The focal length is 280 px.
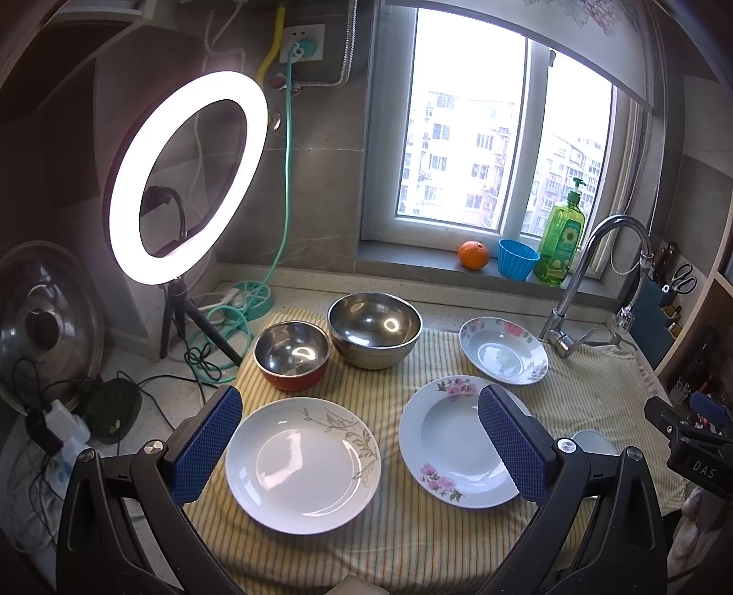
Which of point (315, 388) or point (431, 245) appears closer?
point (315, 388)

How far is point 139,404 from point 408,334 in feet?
1.571

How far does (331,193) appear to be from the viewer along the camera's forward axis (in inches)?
21.36

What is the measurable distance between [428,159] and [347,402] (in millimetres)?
581

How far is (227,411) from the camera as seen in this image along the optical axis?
96mm

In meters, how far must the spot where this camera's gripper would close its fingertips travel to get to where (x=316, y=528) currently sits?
0.219

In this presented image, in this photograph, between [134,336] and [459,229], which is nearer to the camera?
[134,336]

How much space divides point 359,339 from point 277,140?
1.385 ft

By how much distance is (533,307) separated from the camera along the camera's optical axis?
0.637 metres

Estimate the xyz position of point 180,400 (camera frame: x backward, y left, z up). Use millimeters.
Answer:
(-378, 300, -160)

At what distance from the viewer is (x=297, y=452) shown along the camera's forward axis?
311 millimetres

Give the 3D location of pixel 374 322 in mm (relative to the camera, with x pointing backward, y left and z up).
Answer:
(-473, -23, -31)

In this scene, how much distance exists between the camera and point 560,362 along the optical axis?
1.514 ft

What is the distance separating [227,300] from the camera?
507 mm

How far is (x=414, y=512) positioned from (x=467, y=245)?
0.554 m

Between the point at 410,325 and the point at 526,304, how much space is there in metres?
0.393

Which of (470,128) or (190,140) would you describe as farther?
(470,128)

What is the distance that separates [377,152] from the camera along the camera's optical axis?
1.940 ft

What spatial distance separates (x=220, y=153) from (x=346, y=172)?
288 millimetres

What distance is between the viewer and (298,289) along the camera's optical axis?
667mm

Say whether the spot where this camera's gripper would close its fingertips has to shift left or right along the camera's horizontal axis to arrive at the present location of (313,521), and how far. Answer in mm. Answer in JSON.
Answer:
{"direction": "left", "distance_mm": 52}

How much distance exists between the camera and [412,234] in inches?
27.55

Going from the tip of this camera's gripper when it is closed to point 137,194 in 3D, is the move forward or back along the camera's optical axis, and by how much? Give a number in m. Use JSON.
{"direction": "forward", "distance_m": 0.033}

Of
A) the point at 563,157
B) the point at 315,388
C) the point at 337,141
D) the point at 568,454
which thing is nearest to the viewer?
the point at 568,454

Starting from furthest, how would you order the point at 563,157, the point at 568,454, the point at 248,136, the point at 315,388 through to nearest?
the point at 563,157 > the point at 315,388 > the point at 248,136 > the point at 568,454

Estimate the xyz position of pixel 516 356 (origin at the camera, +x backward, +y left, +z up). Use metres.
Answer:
(-0.472, -0.295, -0.099)

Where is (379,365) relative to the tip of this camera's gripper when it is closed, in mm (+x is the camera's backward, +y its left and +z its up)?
(-277, -26, -56)
